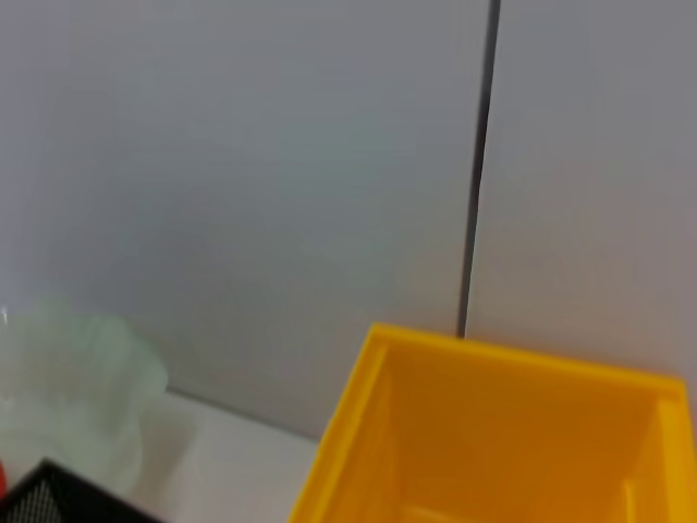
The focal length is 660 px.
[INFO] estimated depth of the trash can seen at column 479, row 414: 0.332m
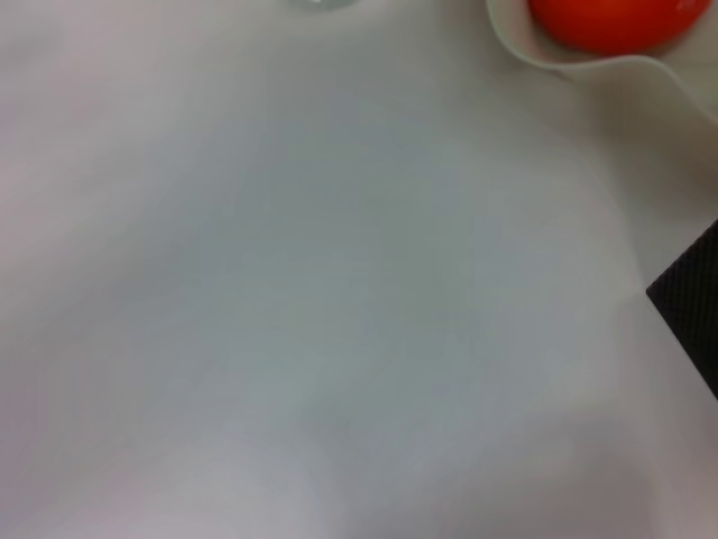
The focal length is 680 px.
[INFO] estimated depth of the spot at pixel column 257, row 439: 0.215m
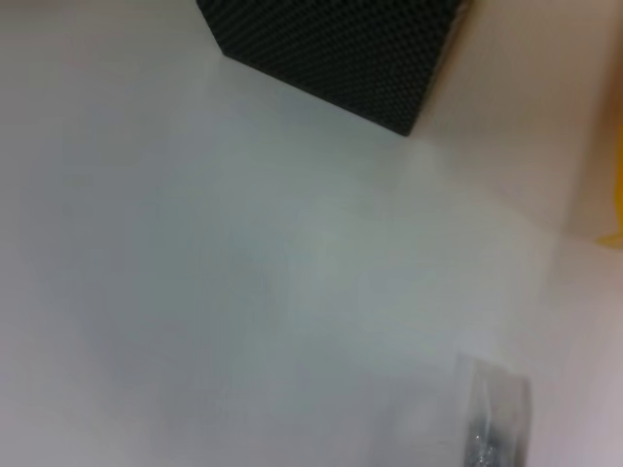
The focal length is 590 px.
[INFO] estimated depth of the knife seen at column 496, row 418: 0.188m
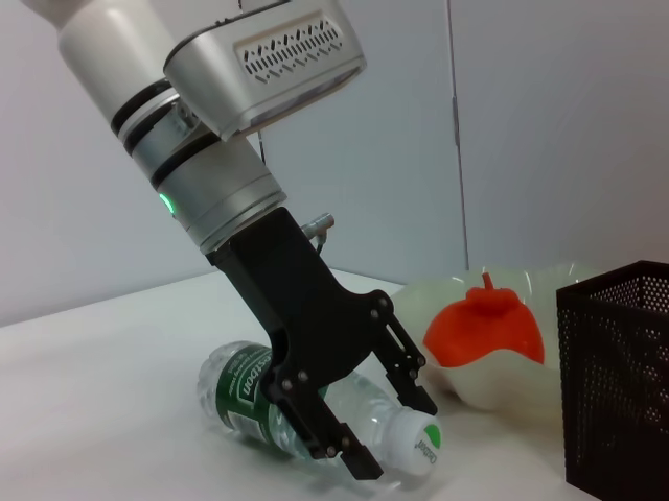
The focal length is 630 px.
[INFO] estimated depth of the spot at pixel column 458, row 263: 0.667m
